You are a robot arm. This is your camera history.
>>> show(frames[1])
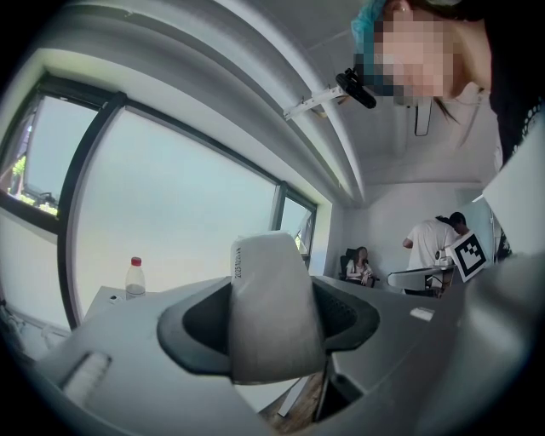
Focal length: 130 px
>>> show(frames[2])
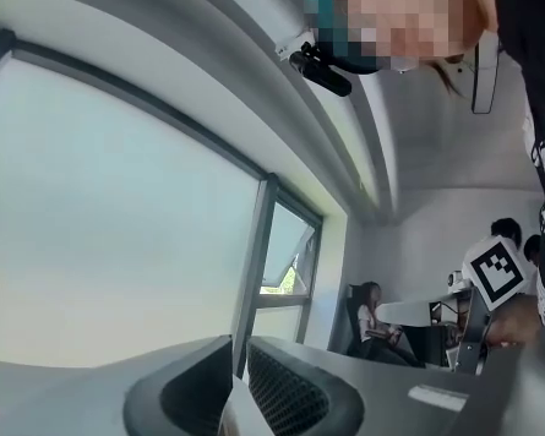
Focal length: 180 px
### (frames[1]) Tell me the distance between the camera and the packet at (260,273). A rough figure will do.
about 95 mm

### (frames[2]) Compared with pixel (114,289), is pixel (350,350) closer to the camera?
no

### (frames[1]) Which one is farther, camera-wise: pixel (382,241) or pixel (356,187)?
pixel (382,241)

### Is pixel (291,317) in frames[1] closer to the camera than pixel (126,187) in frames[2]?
yes

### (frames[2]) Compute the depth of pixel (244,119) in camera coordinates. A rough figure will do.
about 849 mm

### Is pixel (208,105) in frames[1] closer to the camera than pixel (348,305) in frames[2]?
yes

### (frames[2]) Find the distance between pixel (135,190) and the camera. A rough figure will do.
about 668 mm

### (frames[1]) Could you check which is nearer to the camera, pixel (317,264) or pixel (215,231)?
pixel (215,231)

